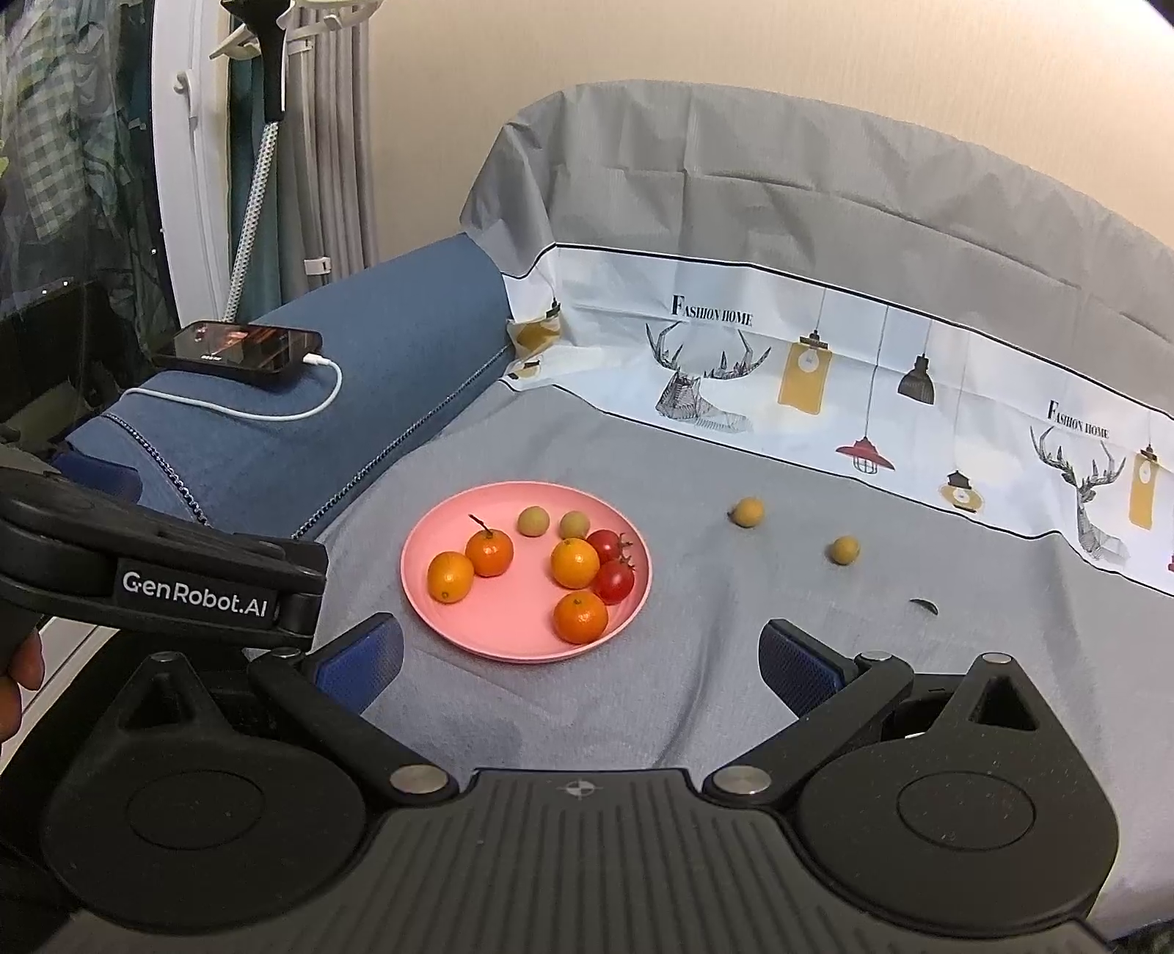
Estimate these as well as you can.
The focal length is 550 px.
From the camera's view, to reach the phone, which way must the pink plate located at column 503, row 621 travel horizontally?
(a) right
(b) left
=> b
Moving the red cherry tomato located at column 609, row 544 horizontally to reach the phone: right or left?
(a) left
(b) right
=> a
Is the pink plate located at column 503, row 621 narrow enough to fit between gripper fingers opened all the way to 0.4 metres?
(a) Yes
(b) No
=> a
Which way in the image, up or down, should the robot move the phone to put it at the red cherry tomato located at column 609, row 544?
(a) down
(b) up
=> a
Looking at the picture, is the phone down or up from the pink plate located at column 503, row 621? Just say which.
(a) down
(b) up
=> b
